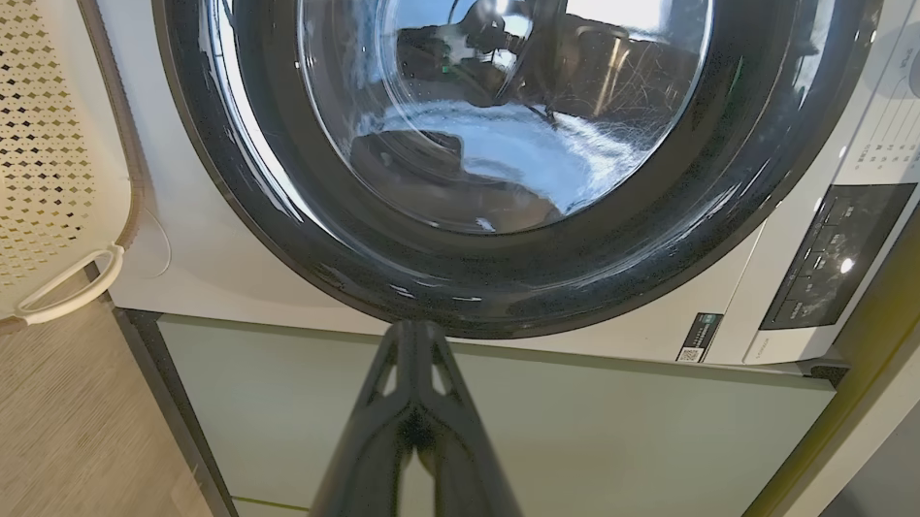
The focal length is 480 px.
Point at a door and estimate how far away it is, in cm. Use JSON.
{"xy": [204, 121], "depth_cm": 37.2}
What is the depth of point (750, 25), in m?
0.307
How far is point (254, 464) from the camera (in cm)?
73.8
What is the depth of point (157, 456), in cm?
74.2
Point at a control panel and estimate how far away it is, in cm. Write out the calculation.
Pixel: (835, 258)
Edges: (796, 328), (873, 184)
Apparent span = sqrt((873 - 796)**2 + (328 - 184)**2) = 163 px
Physical span ~ 14.5 cm
Distance from the camera = focal length * physical span / apparent span = 480 * 14.5 / 163 = 42.7 cm
